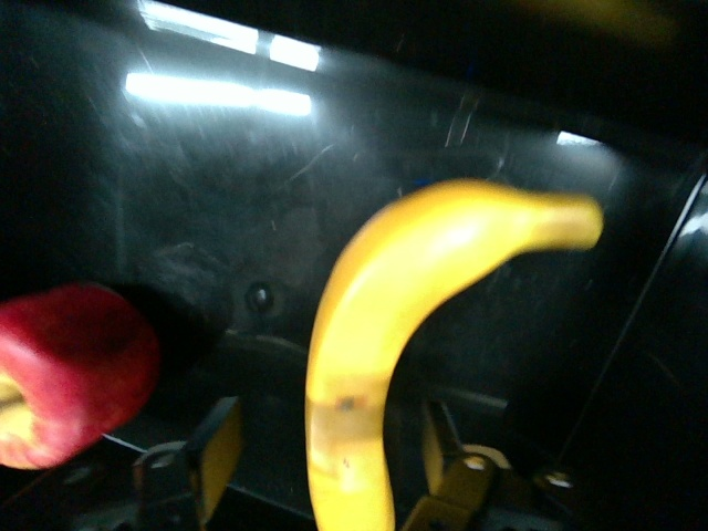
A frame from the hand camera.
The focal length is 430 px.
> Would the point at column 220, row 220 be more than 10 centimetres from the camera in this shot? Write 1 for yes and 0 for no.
1
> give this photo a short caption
toy-like fruit on a shiny black surface
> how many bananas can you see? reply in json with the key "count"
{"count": 1}
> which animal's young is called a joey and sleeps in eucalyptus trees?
the koala
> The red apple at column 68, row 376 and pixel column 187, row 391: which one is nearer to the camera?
the red apple at column 68, row 376
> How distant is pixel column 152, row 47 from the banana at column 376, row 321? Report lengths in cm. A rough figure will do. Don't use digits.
fifteen centimetres
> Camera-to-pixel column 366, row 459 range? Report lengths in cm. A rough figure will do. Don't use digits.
seventeen centimetres
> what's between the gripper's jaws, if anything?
the lower part of a banana
